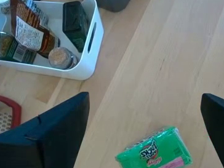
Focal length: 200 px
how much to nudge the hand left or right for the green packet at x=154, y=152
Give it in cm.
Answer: 3.0 centimeters right, more or less.
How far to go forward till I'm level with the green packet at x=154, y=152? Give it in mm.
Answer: About 126 millimeters along the axis.
